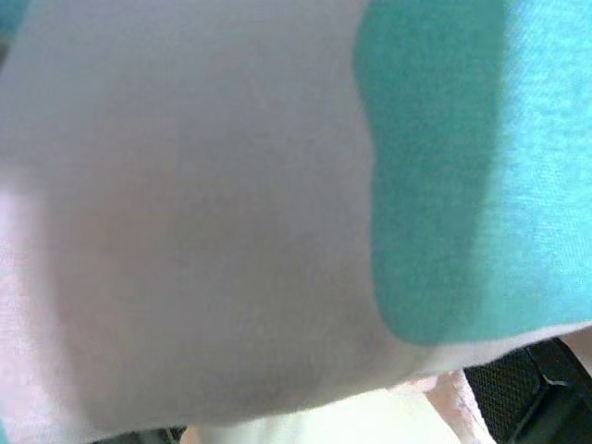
* **the point at <165, 177> z distance from camera (centimeters):** 6.4
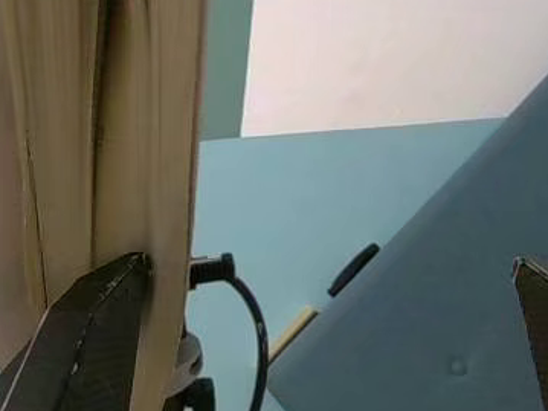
* **the point at <26, 277> z distance from camera (centimeters):** 10.9
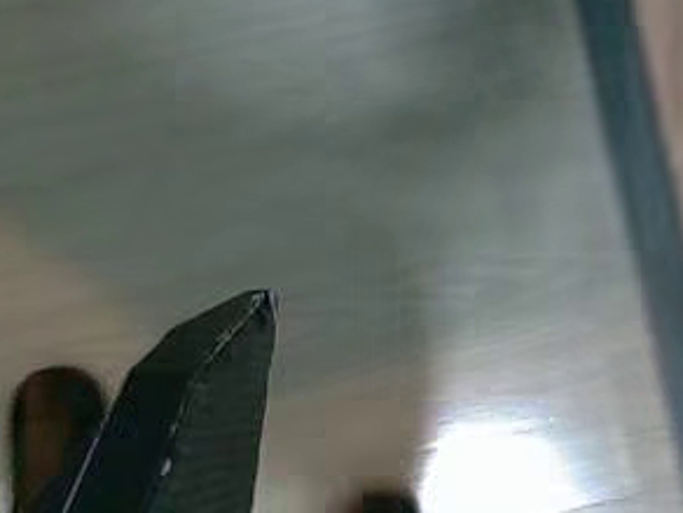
* **the point at <602, 99> z distance from camera (centimeters):** 60.6
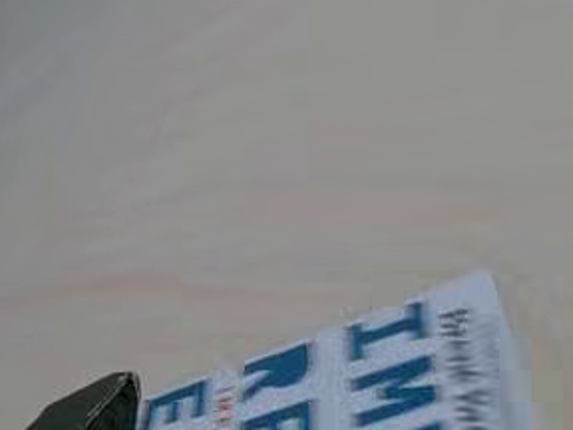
* **the point at <223, 249> z distance from camera (centimeters):** 52.0
